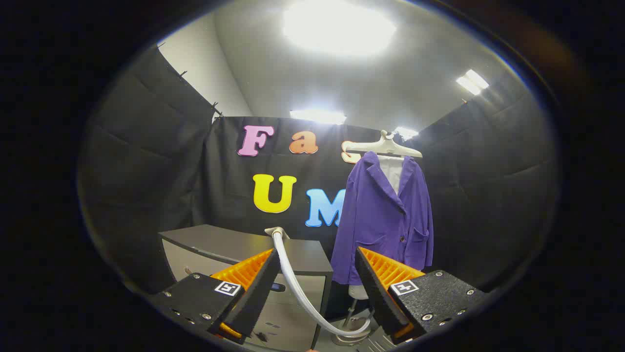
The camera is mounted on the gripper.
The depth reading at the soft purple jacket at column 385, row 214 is 54 cm.
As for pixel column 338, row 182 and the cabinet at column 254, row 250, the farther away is pixel column 338, row 182.
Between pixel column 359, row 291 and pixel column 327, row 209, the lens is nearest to pixel column 359, row 291.
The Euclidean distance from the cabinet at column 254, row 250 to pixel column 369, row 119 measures 337 cm.
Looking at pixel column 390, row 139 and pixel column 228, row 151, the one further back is pixel column 228, row 151.
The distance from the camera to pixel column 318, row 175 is 116 cm.
